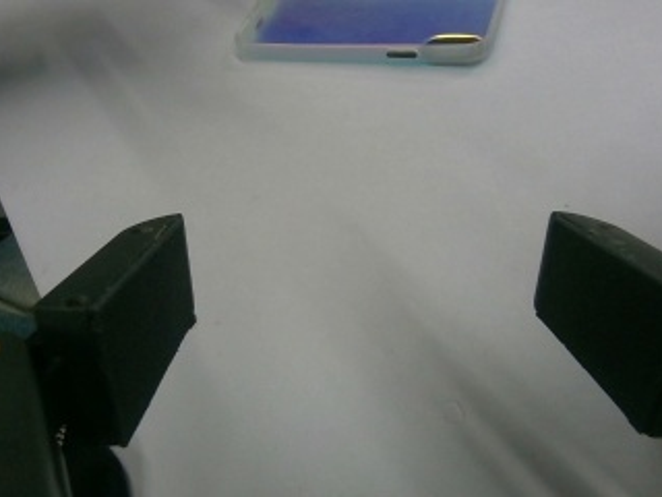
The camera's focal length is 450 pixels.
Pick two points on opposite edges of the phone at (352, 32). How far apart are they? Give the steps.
Actual size ≈ 15.2 cm
Opposite edges: (241, 32), (493, 32)
Apparent size = 493 - 241 = 252 px
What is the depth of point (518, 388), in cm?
14.0
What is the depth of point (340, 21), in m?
0.265
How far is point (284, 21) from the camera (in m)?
0.279
